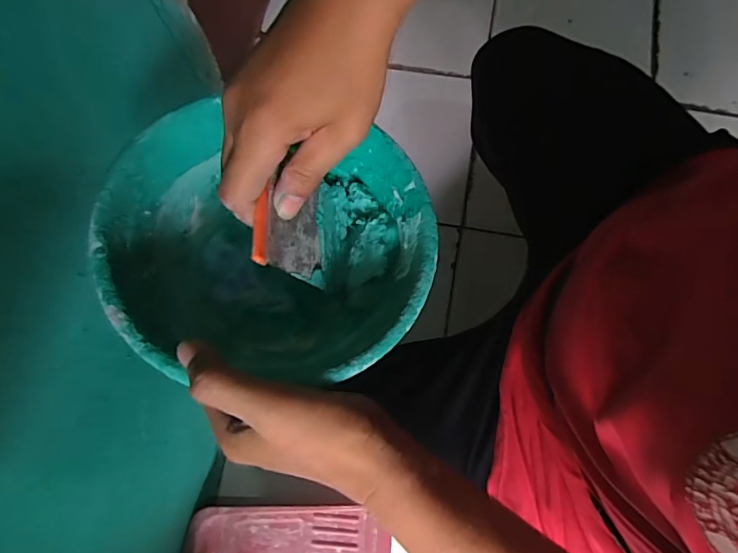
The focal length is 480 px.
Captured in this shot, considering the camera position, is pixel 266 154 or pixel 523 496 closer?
pixel 266 154

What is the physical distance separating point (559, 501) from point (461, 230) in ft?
1.553

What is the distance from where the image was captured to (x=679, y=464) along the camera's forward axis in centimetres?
21.7

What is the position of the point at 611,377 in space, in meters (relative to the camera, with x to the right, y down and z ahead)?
(0.152, 0.063, 0.303)

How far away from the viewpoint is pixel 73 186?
13.26 inches

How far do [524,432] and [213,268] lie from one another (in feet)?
1.001

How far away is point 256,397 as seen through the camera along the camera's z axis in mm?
233

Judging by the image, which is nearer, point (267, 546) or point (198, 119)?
point (198, 119)

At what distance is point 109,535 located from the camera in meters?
0.469

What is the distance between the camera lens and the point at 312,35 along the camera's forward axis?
225 millimetres

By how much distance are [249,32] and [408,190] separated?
0.736 m

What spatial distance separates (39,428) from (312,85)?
11.97 inches

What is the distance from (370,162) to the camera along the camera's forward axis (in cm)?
34.2

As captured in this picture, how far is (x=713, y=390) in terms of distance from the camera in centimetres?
21.1

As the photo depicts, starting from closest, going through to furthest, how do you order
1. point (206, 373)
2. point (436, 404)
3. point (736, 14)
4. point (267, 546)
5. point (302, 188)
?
point (206, 373) → point (302, 188) → point (436, 404) → point (267, 546) → point (736, 14)

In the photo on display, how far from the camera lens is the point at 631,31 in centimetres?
90.5

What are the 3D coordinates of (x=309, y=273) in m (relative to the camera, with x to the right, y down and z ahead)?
(-0.038, -0.002, 0.306)

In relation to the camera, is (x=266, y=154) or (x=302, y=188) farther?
(x=302, y=188)

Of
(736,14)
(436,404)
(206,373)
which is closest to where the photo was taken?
(206,373)

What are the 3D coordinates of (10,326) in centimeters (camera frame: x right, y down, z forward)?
(-23.5, 3.3, 31.7)

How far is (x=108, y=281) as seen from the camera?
26.4cm

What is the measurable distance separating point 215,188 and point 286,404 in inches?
7.46

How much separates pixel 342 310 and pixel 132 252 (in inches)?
5.45
